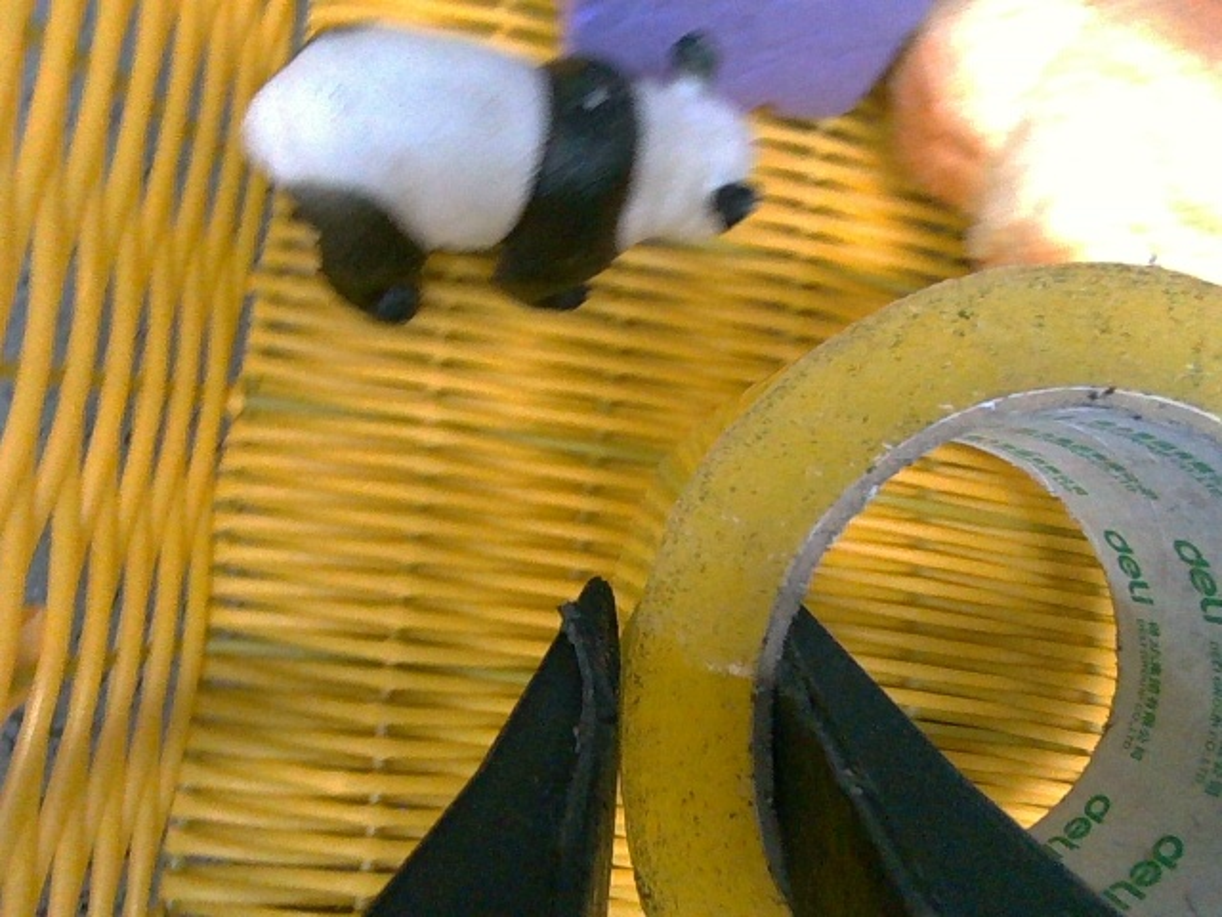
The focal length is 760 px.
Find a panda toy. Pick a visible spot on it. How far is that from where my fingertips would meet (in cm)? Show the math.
Where the fingertips would meet: pixel (687, 608), depth ≈ 10.2 cm
Panda toy: pixel (499, 161), depth ≈ 10.8 cm
Forward = object depth − fingertip depth = 10.8 − 10.2 = 0.6 cm
Right of the fingertips ≈ -2.6 cm
Down from the fingertips ≈ -6.2 cm
Straight-line distance = √(forward² + right² + down²) = √(0.6² + (-2.6)² + (-6.2)²) = 6.7 cm
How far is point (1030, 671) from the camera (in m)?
0.158
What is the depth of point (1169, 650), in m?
0.127
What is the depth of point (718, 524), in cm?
8.4
